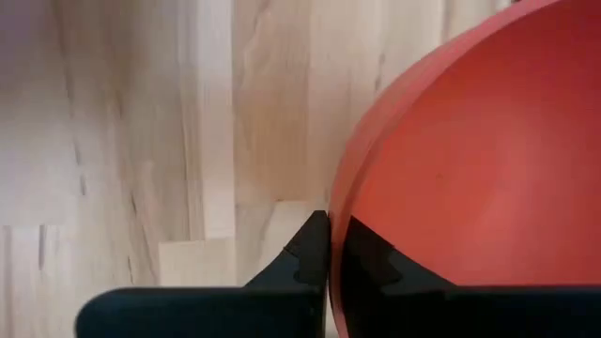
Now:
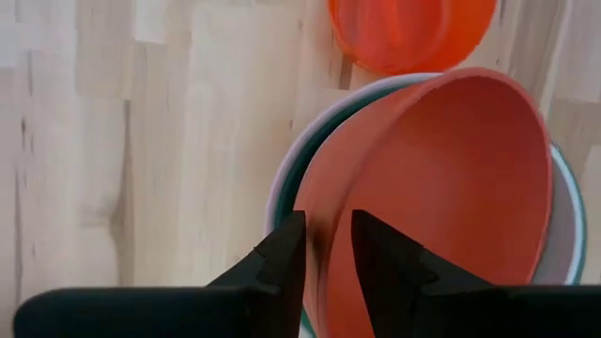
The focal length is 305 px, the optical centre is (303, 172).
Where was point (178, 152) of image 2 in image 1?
out of view
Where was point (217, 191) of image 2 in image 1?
out of view
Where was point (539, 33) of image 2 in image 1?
out of view
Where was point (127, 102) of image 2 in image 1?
out of view
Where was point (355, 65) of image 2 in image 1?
out of view
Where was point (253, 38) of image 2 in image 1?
out of view
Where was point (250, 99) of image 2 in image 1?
out of view
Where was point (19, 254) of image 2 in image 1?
out of view
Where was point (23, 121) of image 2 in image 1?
out of view
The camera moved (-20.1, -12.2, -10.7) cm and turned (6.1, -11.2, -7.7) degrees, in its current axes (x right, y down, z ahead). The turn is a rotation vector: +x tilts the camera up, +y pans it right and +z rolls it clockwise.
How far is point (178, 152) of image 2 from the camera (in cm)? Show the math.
In image 1: out of view, so can't triangulate
Depth by eye ≈ 25.1 cm
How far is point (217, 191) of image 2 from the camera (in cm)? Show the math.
In image 1: out of view, so can't triangulate
Depth by eye ≈ 25.7 cm
